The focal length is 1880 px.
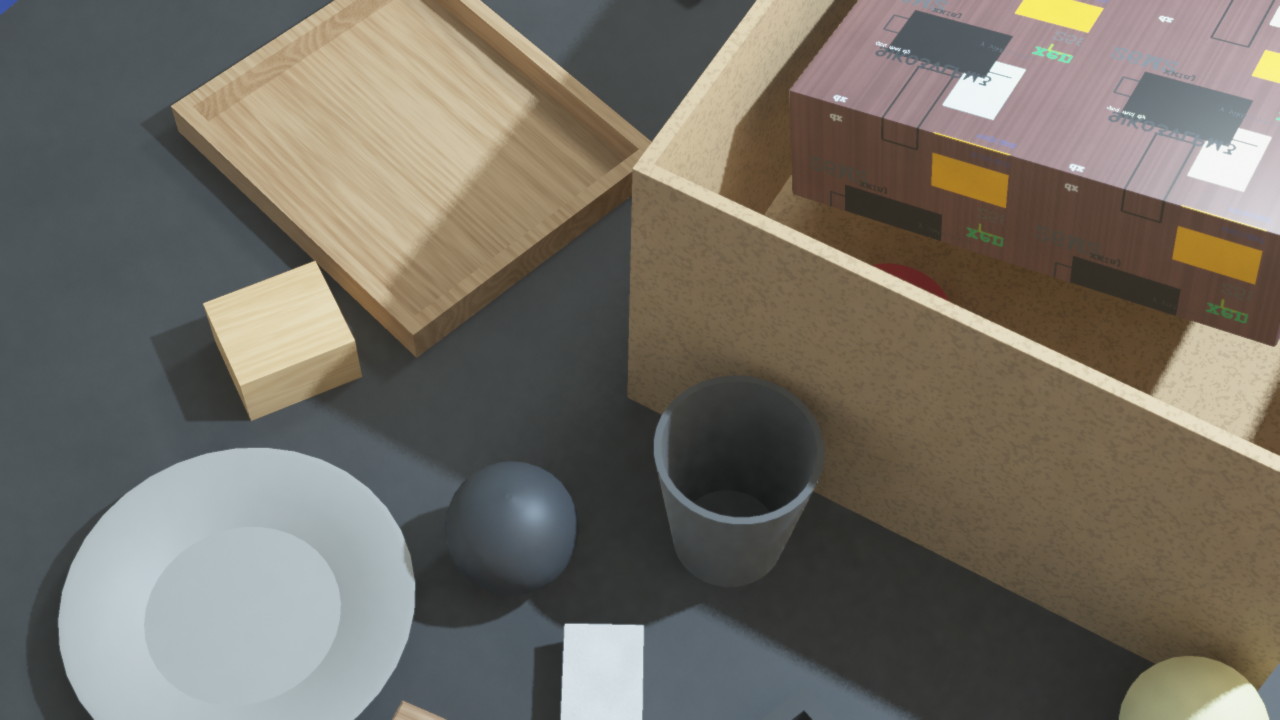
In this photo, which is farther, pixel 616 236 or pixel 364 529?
pixel 616 236

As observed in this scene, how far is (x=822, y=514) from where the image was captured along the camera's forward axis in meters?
0.836

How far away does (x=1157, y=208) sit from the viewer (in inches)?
28.38

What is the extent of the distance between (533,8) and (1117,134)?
1.192ft

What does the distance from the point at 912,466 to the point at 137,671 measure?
13.12 inches

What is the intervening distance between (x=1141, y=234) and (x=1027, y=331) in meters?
0.157

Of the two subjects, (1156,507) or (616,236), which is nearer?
(1156,507)

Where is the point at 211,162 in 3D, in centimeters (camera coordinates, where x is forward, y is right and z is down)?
(93.5, -21.3, -9.8)

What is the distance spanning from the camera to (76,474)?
2.757 ft

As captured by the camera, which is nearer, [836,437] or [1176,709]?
[1176,709]

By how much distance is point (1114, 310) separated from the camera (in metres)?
0.894

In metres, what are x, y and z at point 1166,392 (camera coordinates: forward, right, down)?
(0.870, 0.243, 0.015)

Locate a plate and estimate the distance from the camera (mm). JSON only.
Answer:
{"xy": [238, 594], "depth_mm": 806}

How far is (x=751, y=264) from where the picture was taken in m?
0.731

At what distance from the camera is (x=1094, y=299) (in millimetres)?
897

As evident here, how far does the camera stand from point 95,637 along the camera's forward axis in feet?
2.575

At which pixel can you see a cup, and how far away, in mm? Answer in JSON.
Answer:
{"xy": [735, 473], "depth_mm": 827}

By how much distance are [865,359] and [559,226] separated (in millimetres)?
210

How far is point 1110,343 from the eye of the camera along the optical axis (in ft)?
2.899
